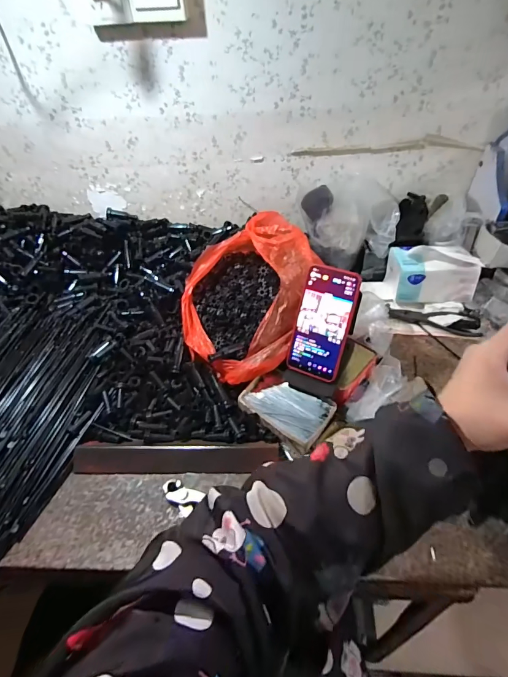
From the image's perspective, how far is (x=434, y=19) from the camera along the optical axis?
0.544 metres

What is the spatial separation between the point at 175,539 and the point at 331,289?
356 millimetres

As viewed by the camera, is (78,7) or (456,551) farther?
(78,7)

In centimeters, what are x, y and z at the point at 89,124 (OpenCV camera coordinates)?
(-33.3, -43.7, 69.8)

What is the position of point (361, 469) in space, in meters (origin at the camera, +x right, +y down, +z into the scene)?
(0.083, 0.098, 0.291)

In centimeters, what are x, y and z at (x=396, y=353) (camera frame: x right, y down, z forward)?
(25.9, 2.2, 66.1)

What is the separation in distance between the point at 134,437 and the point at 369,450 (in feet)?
1.285

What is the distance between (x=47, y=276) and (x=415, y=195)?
32.72 inches

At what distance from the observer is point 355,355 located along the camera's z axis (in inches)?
23.66

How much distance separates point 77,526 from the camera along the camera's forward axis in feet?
1.674

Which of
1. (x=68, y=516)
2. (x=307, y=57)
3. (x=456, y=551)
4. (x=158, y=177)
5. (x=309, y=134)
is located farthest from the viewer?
(x=158, y=177)

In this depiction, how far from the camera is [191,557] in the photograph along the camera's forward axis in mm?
270

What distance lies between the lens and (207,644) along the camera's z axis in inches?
9.45

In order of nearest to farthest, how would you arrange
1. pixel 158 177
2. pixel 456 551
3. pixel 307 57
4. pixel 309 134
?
1. pixel 456 551
2. pixel 307 57
3. pixel 309 134
4. pixel 158 177

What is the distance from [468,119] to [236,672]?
0.862 m

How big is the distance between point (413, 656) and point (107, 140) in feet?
4.696

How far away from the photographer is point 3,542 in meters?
0.496

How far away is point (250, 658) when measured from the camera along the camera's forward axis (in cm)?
25.2

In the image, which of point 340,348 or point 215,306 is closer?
point 340,348

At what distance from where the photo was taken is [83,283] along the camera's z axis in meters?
0.795

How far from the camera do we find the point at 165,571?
26.2 cm

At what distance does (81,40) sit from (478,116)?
740 millimetres
